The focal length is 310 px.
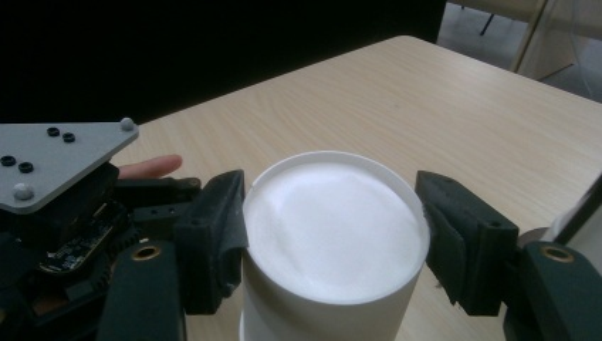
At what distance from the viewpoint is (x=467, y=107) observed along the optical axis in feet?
1.370

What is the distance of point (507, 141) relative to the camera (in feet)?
1.178

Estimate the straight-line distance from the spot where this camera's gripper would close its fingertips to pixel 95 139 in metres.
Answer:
0.112

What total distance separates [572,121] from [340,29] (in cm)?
80.1

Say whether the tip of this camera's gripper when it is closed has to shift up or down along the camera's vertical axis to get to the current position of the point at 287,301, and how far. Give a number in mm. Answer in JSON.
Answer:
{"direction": "down", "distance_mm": 26}

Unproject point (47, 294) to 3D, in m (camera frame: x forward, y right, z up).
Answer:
(0.138, -0.114, -0.056)

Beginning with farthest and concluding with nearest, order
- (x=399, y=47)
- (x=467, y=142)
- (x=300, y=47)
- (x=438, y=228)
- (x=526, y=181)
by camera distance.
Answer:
(x=300, y=47)
(x=399, y=47)
(x=467, y=142)
(x=526, y=181)
(x=438, y=228)

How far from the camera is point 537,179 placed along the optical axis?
0.313 metres

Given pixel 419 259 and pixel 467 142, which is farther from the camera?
pixel 467 142

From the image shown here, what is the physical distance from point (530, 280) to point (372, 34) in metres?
1.207

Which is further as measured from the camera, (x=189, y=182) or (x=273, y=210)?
(x=189, y=182)

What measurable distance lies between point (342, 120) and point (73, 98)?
0.643 m

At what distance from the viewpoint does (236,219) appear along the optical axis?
0.083m

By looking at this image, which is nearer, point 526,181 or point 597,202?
point 597,202

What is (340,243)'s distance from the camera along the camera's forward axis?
0.279 feet

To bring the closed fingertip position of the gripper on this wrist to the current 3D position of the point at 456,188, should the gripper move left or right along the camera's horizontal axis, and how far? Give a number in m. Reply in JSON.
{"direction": "right", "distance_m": 0.036}

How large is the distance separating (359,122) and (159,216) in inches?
11.55

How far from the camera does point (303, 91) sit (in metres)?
0.480

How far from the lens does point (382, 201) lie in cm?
9.4

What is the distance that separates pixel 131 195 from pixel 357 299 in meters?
0.160

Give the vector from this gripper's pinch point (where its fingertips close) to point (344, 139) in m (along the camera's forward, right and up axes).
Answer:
(0.271, 0.045, 0.044)

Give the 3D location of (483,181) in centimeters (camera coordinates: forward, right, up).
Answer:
(31.6, 18.8, -1.1)

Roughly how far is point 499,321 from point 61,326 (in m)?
0.260

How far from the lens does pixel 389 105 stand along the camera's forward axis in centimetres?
43.3

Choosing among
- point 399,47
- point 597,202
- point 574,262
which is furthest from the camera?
point 399,47

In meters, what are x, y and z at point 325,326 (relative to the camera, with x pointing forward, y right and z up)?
(0.076, 0.006, -0.039)

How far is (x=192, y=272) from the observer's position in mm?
69
